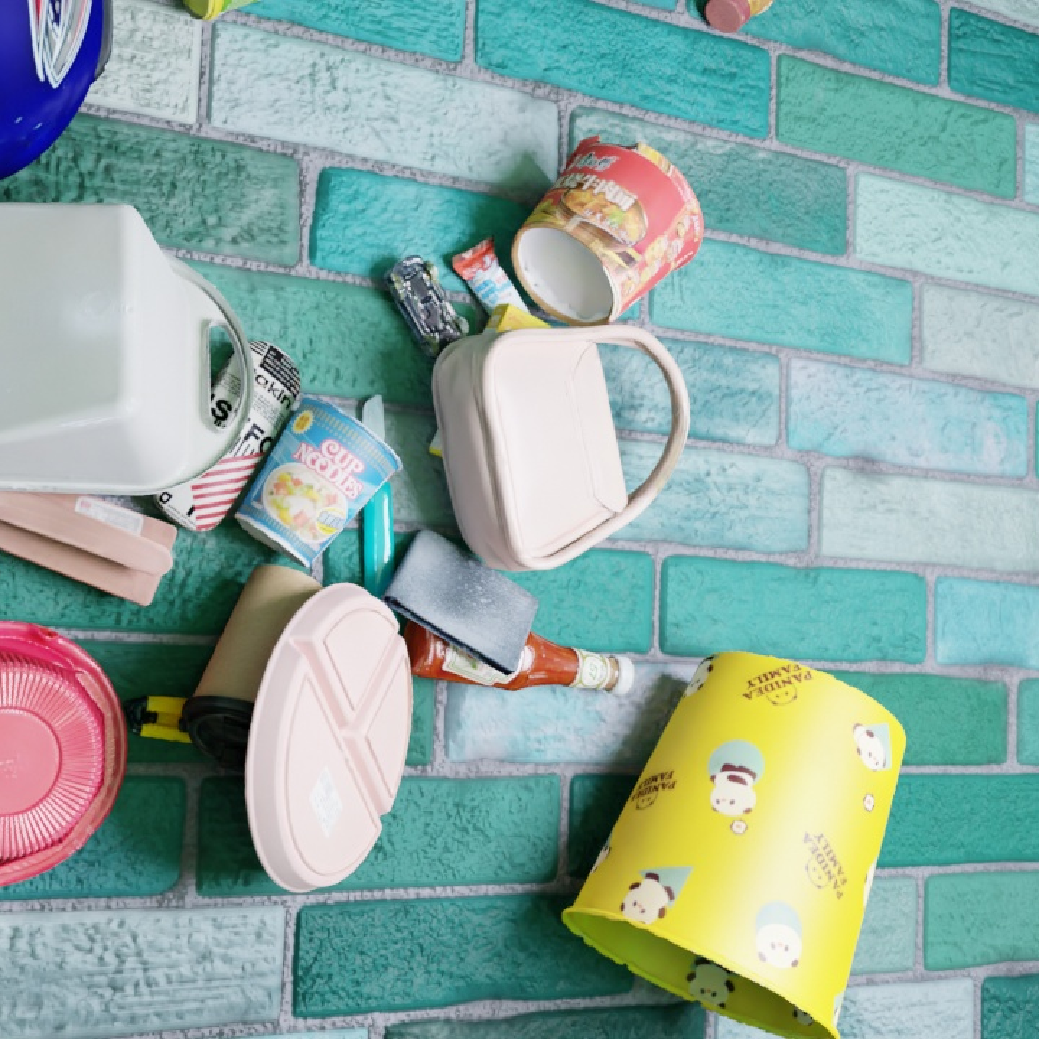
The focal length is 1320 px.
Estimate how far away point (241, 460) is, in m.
0.993
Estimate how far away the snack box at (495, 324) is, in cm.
111.7
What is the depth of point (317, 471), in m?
0.977
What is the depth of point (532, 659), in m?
1.077
